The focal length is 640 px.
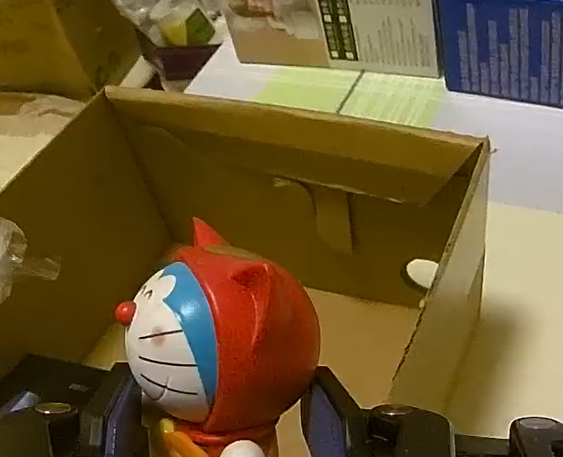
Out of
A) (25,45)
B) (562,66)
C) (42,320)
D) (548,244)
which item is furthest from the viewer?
(25,45)

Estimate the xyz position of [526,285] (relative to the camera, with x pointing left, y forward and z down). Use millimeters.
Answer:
(-141, 358, 33)

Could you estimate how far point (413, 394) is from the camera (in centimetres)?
22.1

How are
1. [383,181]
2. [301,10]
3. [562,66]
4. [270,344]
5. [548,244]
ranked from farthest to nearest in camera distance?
[301,10]
[562,66]
[548,244]
[383,181]
[270,344]

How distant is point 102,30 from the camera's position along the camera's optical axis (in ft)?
3.758

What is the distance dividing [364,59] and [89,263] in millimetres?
278

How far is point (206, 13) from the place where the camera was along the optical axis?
105.5 cm

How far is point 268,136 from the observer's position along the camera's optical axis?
12.17 inches

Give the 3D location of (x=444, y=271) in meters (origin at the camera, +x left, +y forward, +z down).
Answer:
(-0.055, 0.217, 0.015)

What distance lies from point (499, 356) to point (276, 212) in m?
0.143

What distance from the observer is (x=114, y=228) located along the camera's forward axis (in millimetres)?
380

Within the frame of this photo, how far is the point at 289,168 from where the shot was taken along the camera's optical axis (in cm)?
31.8

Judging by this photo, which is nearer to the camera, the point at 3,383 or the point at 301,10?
the point at 3,383

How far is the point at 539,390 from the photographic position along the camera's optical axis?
31.3 cm

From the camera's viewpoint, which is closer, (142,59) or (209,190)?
(209,190)

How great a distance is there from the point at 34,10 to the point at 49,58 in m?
0.107

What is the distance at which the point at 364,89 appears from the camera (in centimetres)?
50.9

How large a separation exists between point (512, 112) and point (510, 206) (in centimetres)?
9.6

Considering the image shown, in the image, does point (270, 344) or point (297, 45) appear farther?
point (297, 45)

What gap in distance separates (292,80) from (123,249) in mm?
224

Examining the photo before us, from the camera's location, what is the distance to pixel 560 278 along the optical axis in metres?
0.355

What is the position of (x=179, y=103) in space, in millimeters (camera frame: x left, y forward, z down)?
(51, 324, -63)
